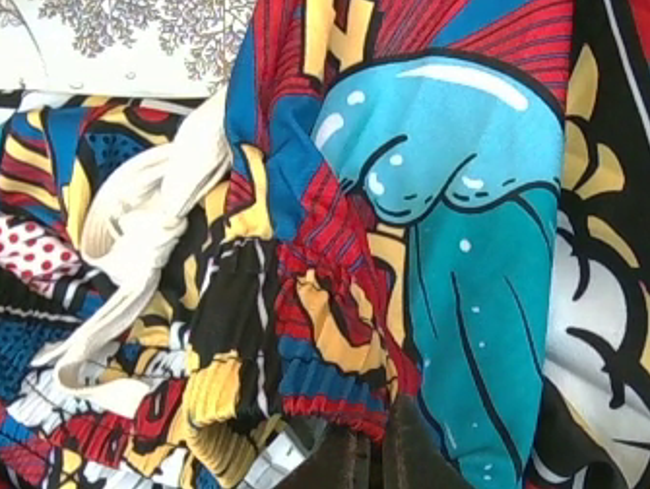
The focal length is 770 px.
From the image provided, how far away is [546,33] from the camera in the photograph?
175mm

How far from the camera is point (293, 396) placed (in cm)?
12.4

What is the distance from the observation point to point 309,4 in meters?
0.185

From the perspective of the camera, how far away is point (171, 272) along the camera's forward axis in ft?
0.798

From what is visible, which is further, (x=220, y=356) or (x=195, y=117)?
(x=195, y=117)

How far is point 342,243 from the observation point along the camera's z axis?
0.505 feet

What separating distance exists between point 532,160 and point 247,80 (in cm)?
6.6

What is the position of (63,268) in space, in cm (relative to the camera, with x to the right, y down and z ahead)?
(-8.6, 0.8, 25.9)

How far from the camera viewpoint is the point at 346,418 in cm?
12.5

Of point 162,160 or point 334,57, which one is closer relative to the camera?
point 334,57

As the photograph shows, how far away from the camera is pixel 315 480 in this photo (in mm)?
97

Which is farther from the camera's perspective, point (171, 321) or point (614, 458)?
point (171, 321)

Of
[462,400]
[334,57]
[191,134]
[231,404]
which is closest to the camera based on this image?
[231,404]

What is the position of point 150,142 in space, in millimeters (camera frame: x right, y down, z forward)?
(-56, -32, 255)

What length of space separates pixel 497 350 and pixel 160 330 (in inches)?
4.66

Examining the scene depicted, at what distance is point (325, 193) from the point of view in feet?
0.525

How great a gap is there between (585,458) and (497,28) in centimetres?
10.2

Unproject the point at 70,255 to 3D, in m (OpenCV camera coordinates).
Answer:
(-0.083, 0.004, 0.259)

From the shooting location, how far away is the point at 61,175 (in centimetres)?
25.9

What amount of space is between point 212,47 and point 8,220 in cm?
8.9

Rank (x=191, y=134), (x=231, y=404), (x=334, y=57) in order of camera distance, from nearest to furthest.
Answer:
1. (x=231, y=404)
2. (x=334, y=57)
3. (x=191, y=134)

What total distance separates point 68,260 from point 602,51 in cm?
17.7

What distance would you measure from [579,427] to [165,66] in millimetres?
182
